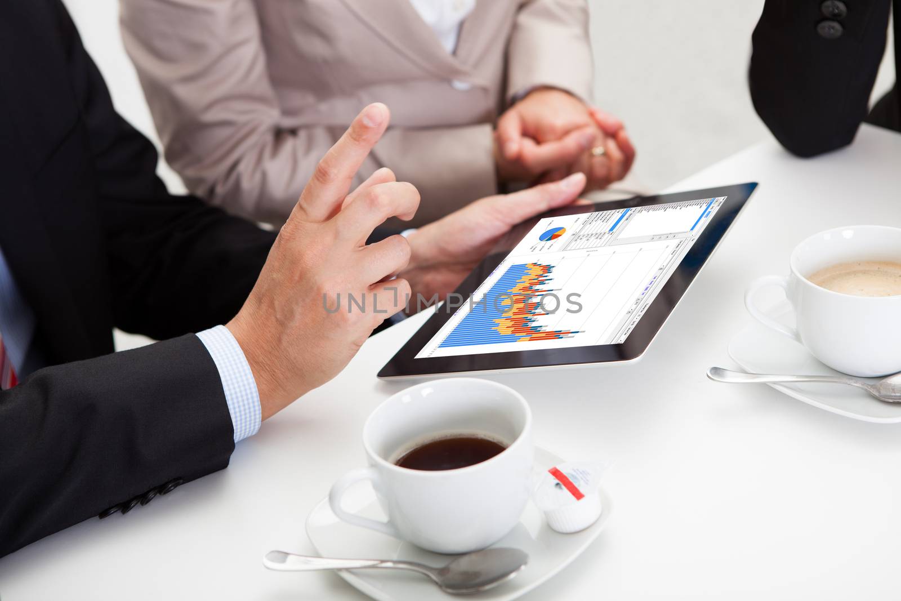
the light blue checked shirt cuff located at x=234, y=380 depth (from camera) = 68 centimetres
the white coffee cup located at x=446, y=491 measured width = 9 centimetres
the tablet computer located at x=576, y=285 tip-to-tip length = 27 centimetres
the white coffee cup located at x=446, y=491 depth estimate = 55 centimetres
